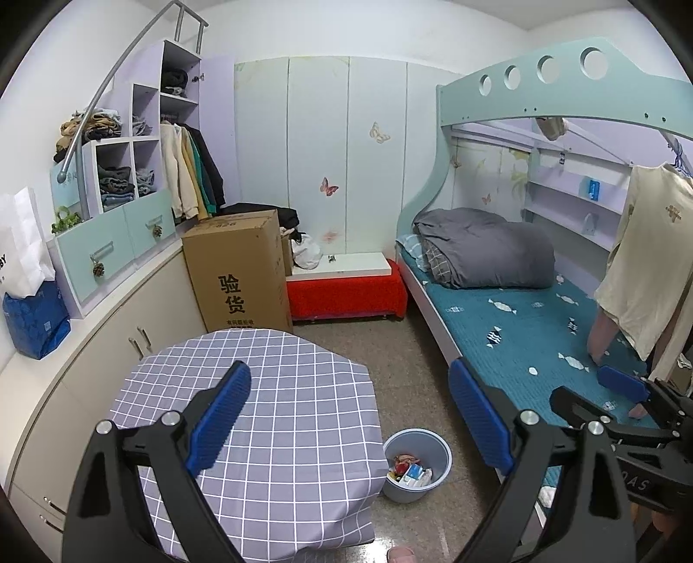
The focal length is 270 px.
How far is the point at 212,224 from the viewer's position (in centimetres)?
121.2

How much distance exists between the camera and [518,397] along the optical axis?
72.2 cm

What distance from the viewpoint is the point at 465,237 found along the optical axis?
1.408 metres

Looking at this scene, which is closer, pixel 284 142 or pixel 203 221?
pixel 203 221

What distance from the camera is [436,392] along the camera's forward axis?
50.78 inches

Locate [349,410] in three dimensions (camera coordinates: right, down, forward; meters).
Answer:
(0.001, 0.217, 0.445)

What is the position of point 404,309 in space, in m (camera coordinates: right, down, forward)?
(0.387, 0.131, 1.805)

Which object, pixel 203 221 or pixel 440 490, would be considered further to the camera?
pixel 203 221

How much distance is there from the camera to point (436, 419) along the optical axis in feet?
3.747

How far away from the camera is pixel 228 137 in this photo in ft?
4.647

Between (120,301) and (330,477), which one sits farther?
(120,301)

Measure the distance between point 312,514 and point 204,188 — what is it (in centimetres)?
149.1

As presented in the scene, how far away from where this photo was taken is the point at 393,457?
34.44 inches

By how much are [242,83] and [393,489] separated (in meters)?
2.328

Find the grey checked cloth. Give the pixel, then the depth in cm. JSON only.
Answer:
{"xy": [277, 416], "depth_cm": 43.2}

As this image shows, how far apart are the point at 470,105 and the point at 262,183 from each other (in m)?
1.414

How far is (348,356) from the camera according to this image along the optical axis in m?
1.565

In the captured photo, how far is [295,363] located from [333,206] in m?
1.451
